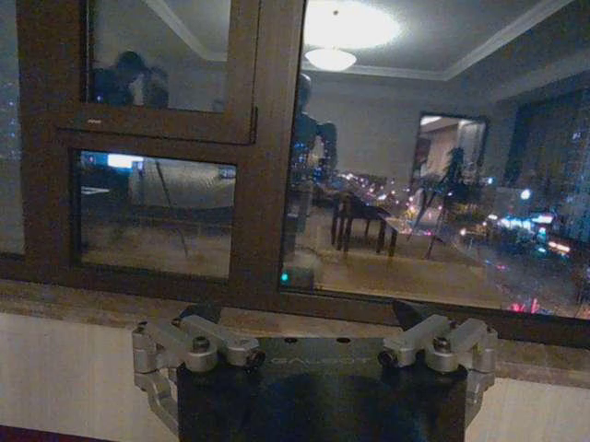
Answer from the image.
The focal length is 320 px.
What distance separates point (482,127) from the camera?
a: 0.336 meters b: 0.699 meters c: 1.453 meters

b

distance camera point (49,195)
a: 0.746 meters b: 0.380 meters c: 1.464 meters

a

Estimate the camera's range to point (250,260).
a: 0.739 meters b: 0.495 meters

a

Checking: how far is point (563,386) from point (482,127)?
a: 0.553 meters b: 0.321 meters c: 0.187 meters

a

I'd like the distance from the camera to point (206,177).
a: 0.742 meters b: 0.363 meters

a

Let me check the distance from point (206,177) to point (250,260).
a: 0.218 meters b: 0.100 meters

a

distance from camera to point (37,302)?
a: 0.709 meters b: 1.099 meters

a

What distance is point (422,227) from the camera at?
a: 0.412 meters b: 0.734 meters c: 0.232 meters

b

